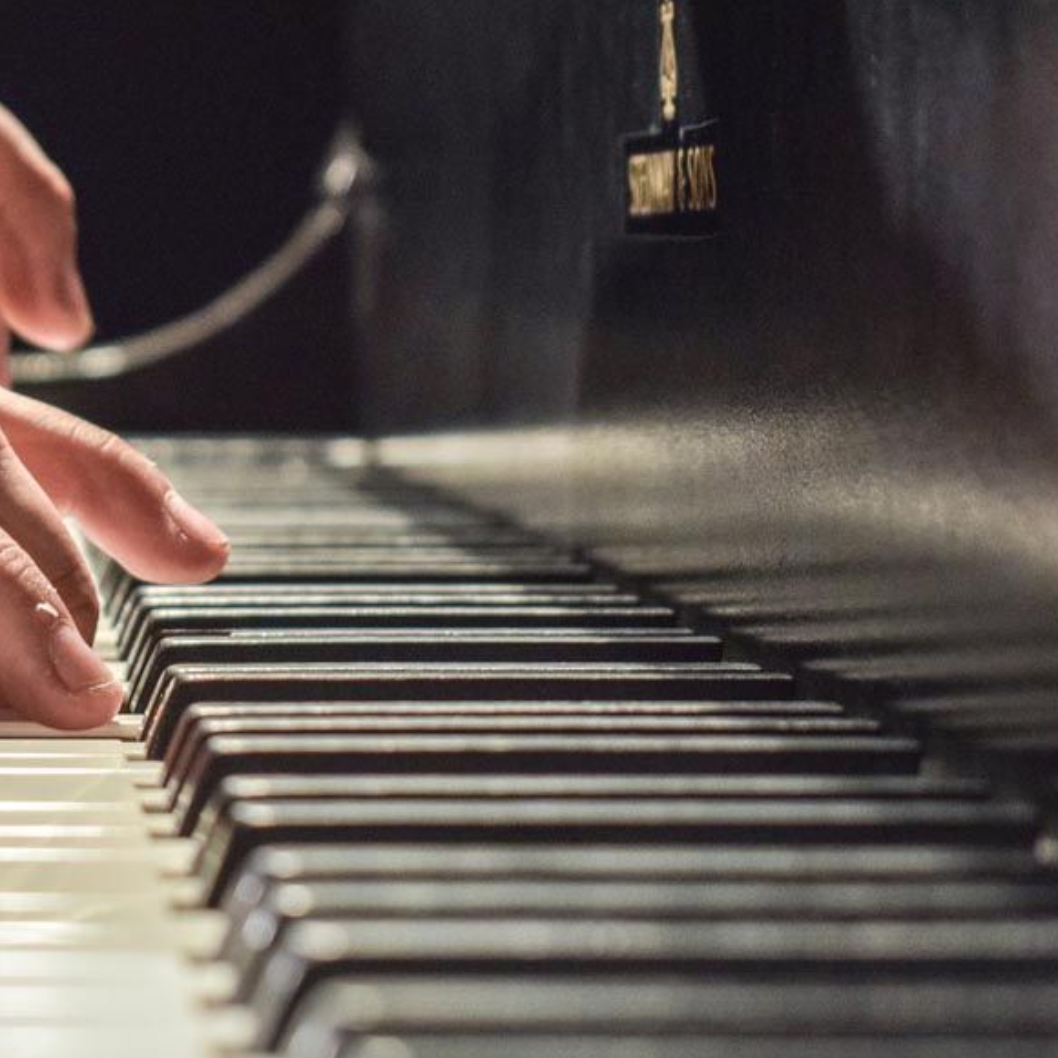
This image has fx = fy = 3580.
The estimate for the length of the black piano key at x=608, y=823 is 86 millimetres.
